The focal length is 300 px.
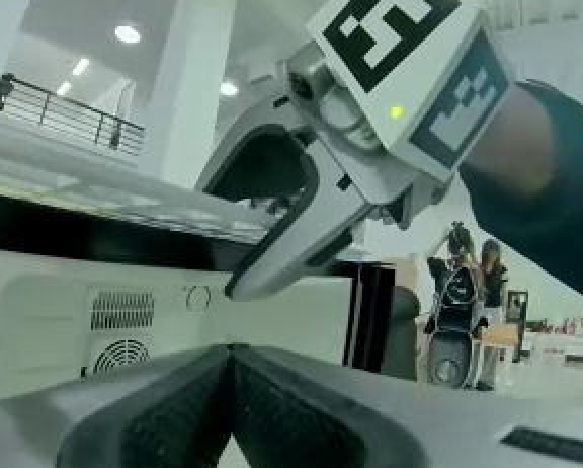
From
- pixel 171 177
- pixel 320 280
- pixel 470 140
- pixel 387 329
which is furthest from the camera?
pixel 171 177

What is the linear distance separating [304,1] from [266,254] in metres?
2.255

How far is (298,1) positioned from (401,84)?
222.4 cm

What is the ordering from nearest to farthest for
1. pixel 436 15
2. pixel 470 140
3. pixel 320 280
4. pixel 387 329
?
1. pixel 436 15
2. pixel 470 140
3. pixel 320 280
4. pixel 387 329

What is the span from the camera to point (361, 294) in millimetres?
421

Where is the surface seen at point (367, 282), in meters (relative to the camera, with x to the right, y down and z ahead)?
(0.103, 0.066, 0.418)

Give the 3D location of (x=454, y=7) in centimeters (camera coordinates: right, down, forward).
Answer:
(6.7, -8.3, 9.6)

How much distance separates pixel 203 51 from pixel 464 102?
1.331 m

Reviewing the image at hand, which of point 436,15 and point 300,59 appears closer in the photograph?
point 436,15

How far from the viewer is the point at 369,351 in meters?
0.414

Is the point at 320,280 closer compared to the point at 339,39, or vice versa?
the point at 339,39

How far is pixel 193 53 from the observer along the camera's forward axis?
109.2 cm

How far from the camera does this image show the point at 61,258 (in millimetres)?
110

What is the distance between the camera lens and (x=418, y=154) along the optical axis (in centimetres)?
12.7

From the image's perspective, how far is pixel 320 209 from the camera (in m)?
0.161

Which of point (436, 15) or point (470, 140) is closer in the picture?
point (436, 15)

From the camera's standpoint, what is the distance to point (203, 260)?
0.181 metres

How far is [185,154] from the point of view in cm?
109.9

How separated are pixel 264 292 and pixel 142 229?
0.080 meters

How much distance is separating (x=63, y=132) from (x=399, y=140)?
6.484 m

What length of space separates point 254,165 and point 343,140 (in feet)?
0.261

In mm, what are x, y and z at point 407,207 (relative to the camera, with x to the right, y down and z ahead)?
(62, -13, 163)

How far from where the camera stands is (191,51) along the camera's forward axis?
1.086 m
